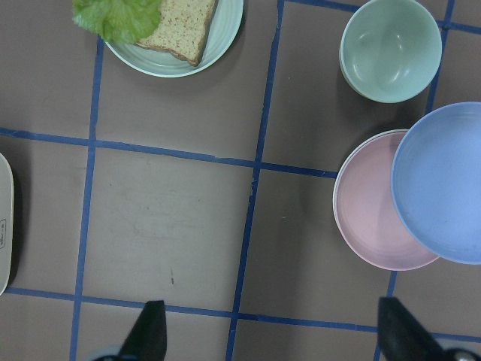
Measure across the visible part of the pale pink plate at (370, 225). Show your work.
True size ≈ 19.6 cm
Opposite edges: (363, 142), (394, 269)
Size in the image = √((394 − 363)² + (269 − 142)²) = 131 px
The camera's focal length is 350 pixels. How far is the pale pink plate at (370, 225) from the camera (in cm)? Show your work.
Distance = focal length × true size ÷ size in the image = 350 × 19.6 ÷ 131 = 52.4 cm
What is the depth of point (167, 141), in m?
0.512
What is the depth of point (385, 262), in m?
0.525
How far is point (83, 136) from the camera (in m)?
0.505
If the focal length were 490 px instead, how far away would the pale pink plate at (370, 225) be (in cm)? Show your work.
Distance = focal length × true size ÷ size in the image = 490 × 19.6 ÷ 131 = 73.3 cm
